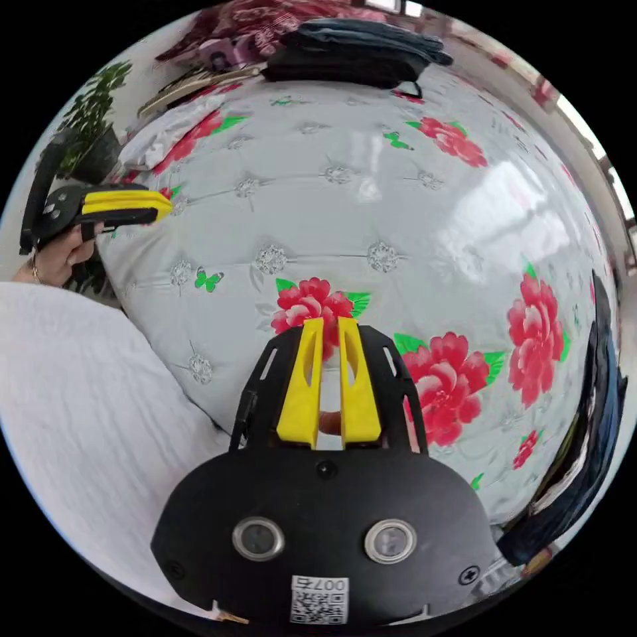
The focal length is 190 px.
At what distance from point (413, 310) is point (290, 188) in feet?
0.642

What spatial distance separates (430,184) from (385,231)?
0.119m

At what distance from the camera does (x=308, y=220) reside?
0.182m

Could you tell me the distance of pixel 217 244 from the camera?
187 mm

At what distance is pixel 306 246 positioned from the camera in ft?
0.593

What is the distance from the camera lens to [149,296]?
18.7 centimetres

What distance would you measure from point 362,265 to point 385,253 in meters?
0.029

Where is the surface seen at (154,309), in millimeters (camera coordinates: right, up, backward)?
(-205, 20, -185)

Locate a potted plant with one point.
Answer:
(93, 133)

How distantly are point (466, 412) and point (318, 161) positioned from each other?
36.0cm

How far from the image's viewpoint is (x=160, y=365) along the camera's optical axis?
17.1 centimetres

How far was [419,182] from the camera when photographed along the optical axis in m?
0.178

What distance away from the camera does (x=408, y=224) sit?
176 millimetres

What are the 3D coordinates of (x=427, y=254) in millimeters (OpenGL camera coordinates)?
(121, 77, -174)

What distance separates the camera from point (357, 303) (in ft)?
0.574
